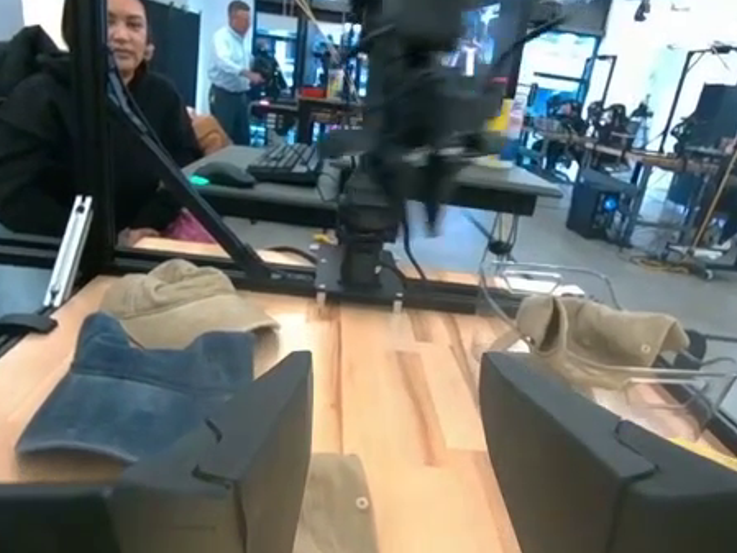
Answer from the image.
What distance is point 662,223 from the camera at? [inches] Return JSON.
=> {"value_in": 174.9}
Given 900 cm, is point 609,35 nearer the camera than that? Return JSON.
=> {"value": true}
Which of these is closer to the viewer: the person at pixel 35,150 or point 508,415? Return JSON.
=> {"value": "point 508,415"}
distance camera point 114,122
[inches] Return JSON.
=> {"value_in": 25.8}
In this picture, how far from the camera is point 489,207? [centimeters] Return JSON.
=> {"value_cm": 106.6}
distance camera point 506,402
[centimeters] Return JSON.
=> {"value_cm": 9.1}
